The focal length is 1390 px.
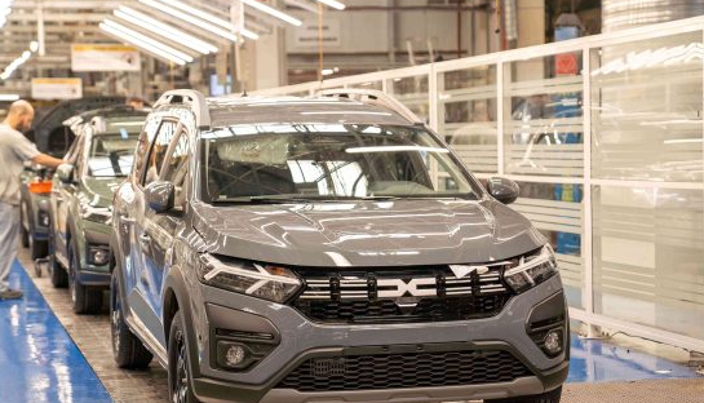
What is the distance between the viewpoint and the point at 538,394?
6.37 m

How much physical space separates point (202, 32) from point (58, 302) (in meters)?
12.2

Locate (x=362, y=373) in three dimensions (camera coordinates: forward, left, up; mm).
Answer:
(6036, -45, -749)

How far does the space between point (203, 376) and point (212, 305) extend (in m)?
0.33

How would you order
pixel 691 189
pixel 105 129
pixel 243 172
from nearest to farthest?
pixel 243 172 → pixel 691 189 → pixel 105 129

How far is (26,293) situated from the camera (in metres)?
14.1

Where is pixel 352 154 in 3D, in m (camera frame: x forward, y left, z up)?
(7.37, 0.00, 0.25)

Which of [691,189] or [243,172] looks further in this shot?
[691,189]

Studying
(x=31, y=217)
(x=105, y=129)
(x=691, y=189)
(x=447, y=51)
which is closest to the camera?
(x=691, y=189)

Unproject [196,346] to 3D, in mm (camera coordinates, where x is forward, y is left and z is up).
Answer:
(6300, 703, -659)

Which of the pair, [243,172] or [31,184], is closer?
[243,172]

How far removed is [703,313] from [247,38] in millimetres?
16979

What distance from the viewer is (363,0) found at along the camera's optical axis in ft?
122

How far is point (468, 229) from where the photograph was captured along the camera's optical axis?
254 inches

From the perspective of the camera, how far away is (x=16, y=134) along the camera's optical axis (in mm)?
13161

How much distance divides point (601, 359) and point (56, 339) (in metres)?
4.24

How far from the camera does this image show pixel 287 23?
21.6m

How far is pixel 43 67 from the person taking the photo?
47328 millimetres

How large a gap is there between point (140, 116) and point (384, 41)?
78.2ft

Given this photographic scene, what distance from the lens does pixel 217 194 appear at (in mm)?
6994

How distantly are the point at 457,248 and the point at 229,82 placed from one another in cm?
2177

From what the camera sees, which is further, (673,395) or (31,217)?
(31,217)

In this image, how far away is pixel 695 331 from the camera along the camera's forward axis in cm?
900
